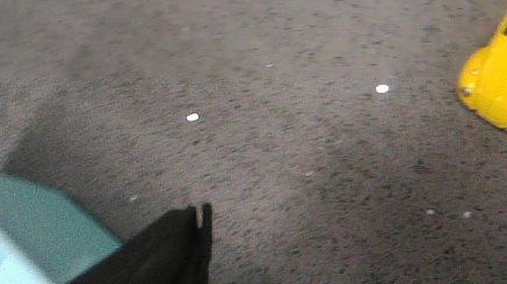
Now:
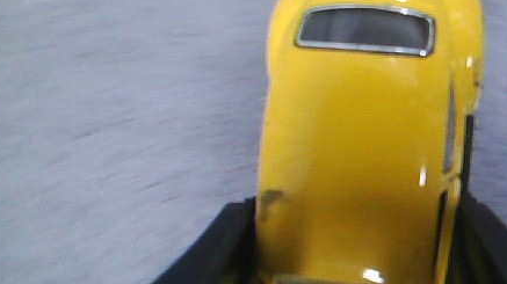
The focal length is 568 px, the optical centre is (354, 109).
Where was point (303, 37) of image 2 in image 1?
moved
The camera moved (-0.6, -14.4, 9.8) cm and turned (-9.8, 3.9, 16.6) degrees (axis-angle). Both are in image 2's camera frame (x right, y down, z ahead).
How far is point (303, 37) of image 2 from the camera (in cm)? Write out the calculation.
Match in image 1: it moved, so can't triangulate
Depth ≈ 11.0 cm
